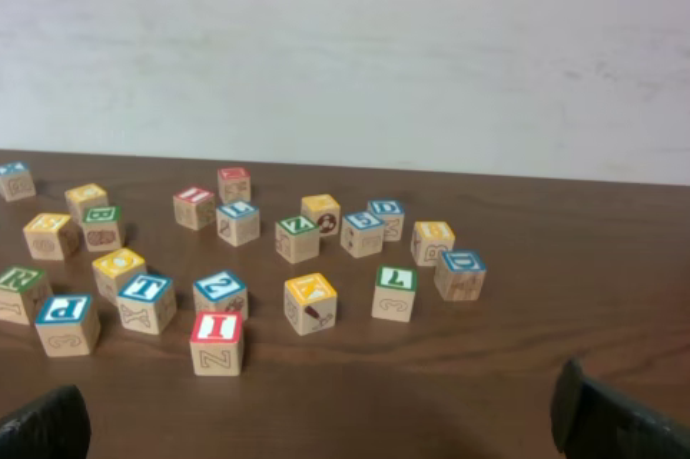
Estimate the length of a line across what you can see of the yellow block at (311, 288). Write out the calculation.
Real span: about 2.7 cm
Opposite edges: (293, 293), (329, 284)
Span in the image = sqrt((329 - 293)^2 + (293 - 284)^2) = 37 px
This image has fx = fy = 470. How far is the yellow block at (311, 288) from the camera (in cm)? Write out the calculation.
Distance from the camera = focal length * real span / span in the image = 470 * 2.7 / 37 = 34.3 cm
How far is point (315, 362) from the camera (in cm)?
31.8
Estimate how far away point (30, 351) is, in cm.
31.5
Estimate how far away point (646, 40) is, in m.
0.516
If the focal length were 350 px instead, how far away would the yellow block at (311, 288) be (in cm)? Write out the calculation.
Distance from the camera = focal length * real span / span in the image = 350 * 2.7 / 37 = 25.5 cm
